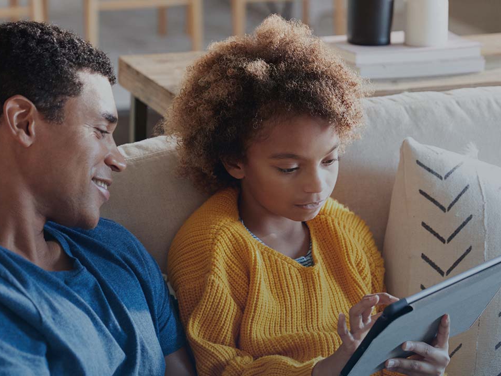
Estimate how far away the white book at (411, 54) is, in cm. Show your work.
Opposite edges: (337, 50), (476, 42)
Physical size ~ 28.5 cm
Size in the image = sqrt((476 - 337)**2 + (50 - 42)**2) = 139 px
Focal length ~ 1410 px
Depth = focal length * physical size / size in the image = 1410 * 28.5 / 139 = 289.1 cm
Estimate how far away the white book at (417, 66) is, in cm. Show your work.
Opposite edges: (358, 72), (485, 65)
Physical size ~ 26.0 cm
Size in the image = sqrt((485 - 358)**2 + (72 - 65)**2) = 127 px
Depth = focal length * physical size / size in the image = 1410 * 26.0 / 127 = 288.7 cm
